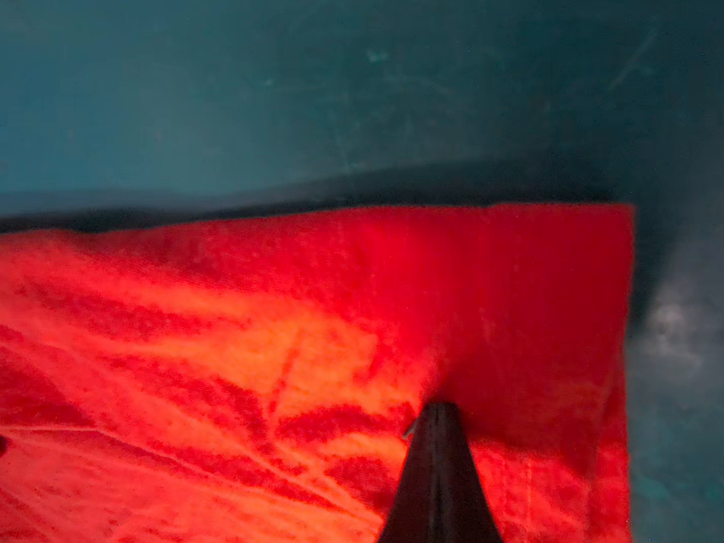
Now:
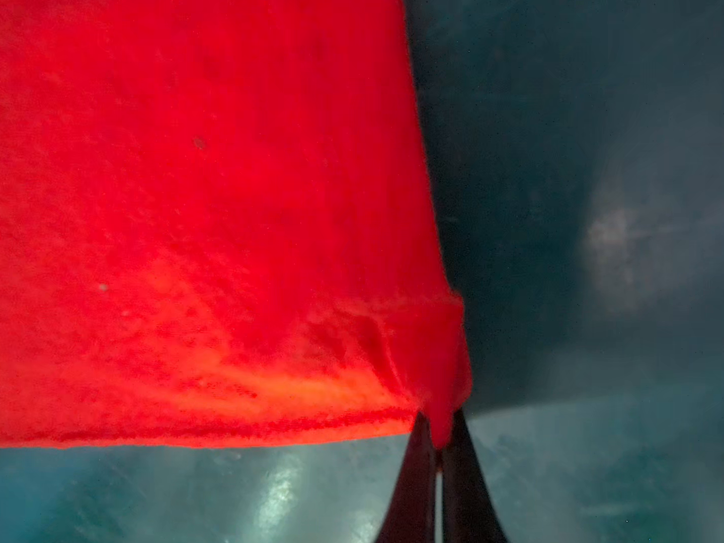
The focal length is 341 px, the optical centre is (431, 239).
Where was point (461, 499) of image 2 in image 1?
on the gripper
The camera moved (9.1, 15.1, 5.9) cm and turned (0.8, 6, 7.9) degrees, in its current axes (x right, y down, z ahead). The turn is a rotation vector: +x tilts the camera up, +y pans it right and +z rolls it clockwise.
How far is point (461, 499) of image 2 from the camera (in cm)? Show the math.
In image 1: it moves with the camera, so can't triangulate
Depth by eye ≈ 6.4 cm
